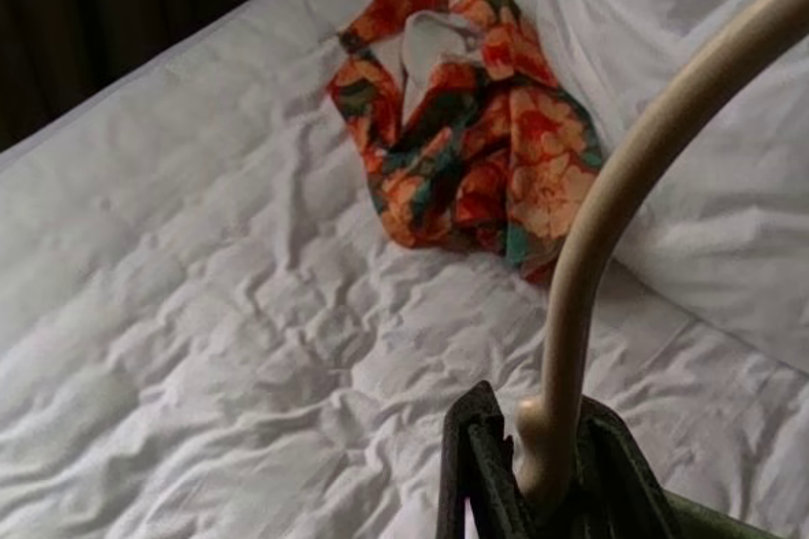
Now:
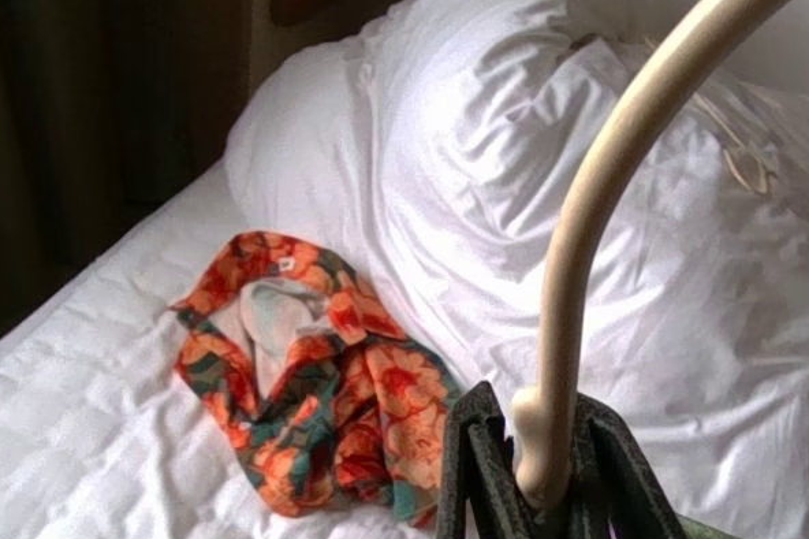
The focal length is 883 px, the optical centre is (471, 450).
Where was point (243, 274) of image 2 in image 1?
[412, 5]
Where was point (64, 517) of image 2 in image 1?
[198, 206]
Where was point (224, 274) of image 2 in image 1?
[394, 4]
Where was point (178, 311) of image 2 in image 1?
[342, 35]
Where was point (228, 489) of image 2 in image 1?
[354, 211]
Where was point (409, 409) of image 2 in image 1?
[541, 155]
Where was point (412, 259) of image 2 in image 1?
[579, 0]
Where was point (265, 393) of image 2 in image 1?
[405, 121]
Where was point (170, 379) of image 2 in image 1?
[321, 100]
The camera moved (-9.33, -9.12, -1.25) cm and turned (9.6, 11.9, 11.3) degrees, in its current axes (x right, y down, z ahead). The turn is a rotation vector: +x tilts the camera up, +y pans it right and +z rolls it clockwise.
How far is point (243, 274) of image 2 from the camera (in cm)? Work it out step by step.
Match in image 1: (412, 5)
Lens distortion: small
Corrected for the turn = (412, 5) rotated by (-9.6, -11.9, -11.3) degrees = (162, 199)
Disparity in x = 162 − 243 = -81 px
Pixels from centre = 162 − 471 = -309 px
Depth = (focal length × move right − pixels from centre × move ahead) ÷ disparity = (883 × (-9.33) − (-309) × (-1.25)) ÷ (-81) = (-8238.39 − 386.25) ÷ (-81) = -8624.64 ÷ (-81) = 106.5 cm
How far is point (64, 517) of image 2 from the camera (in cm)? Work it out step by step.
Match in image 1: (198, 206)
Lens distortion: small
Corrected for the turn = (198, 206) rotated by (-9.6, -11.9, -11.3) degrees = (-40, 424)
Disparity in x = -40 − 64 = -104 px
Pixels from centre = -40 − 471 = -511 px
Depth = (focal length × move right − pixels from centre × move ahead) ÷ disparity = (883 × (-9.33) − (-511) × (-1.25)) ÷ (-104) = (-8238.39 − 638.75) ÷ (-104) = -8877.14 ÷ (-104) = 85.4 cm
